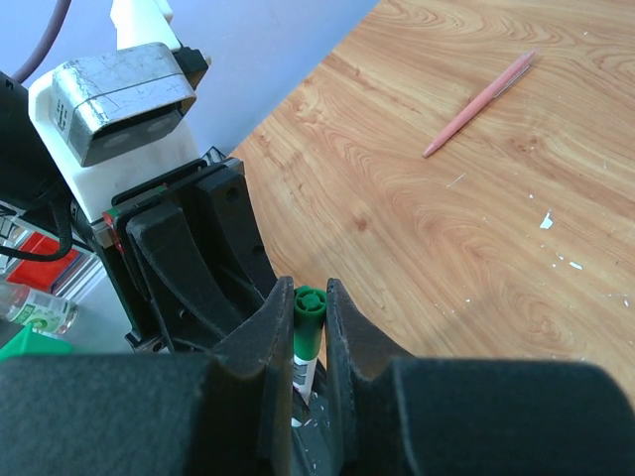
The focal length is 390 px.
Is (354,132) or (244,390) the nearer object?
(244,390)

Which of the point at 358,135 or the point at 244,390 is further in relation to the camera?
the point at 358,135

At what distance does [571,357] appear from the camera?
24.9cm

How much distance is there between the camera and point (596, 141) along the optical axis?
308 millimetres

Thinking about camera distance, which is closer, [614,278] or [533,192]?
[614,278]

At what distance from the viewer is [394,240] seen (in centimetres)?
38.0

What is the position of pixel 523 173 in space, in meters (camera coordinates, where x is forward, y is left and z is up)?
(0.333, -0.181, 0.054)

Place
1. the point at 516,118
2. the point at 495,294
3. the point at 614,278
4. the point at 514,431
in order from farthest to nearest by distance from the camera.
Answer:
the point at 516,118 → the point at 495,294 → the point at 614,278 → the point at 514,431

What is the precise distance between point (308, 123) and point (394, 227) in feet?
0.862

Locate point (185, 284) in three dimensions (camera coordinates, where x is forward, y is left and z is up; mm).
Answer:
(167, 56, -21)

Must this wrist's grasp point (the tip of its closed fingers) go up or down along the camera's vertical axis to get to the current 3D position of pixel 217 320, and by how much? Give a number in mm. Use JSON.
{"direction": "down", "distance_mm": 19}

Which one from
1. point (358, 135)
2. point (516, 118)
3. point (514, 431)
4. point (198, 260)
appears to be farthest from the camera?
point (358, 135)

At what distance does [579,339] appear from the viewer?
251 millimetres

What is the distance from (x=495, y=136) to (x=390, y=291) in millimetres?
180

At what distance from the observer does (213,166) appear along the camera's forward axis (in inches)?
7.33

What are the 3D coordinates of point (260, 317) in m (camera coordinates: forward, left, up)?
(0.102, 0.014, -0.022)

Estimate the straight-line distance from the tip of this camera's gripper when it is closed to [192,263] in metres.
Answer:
0.052

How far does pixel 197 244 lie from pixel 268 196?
14.27 inches

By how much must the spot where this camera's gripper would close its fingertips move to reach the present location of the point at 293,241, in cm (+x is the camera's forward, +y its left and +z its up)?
(31.8, 2.0, 1.3)

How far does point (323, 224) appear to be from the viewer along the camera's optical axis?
451 millimetres

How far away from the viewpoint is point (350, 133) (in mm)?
503

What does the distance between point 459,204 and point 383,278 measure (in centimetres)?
9.8

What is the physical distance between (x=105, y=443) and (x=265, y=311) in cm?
7.8

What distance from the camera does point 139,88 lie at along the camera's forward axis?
129 millimetres

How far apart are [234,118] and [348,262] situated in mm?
430

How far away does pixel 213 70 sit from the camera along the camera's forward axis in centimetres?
64.7

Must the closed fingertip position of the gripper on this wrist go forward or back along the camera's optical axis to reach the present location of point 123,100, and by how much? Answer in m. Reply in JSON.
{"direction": "back", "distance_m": 0.024}
